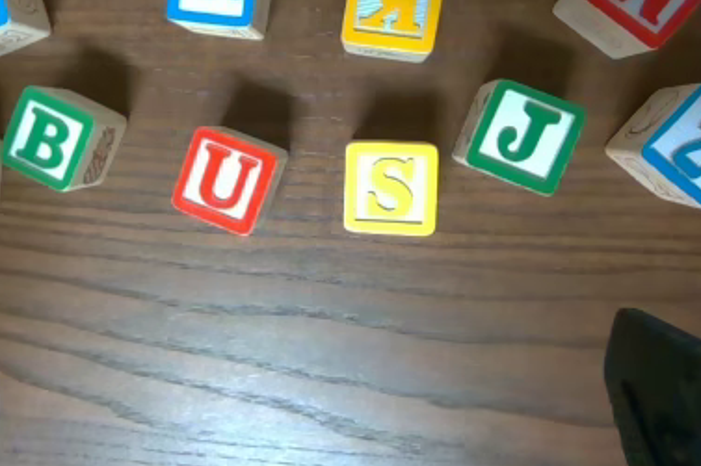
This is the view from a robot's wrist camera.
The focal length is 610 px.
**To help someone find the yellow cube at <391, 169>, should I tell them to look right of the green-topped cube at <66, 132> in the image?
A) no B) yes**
B)

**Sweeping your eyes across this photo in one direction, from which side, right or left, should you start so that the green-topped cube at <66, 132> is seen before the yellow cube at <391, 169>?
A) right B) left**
B)

